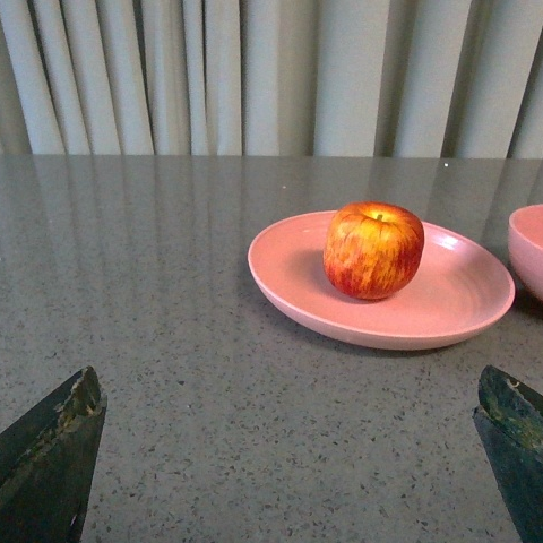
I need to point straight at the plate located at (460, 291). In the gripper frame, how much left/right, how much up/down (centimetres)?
Right: 16.1 cm, down: 11.3 cm
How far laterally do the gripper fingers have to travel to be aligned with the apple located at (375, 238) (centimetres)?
Right: 8.1 cm
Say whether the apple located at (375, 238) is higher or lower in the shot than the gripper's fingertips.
Higher
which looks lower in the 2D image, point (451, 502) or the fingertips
Point (451, 502)
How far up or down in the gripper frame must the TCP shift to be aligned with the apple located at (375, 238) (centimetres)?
Down: 5.8 cm
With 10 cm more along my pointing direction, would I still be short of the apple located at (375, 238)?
Yep
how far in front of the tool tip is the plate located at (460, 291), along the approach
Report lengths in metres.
Approximately 0.217 m
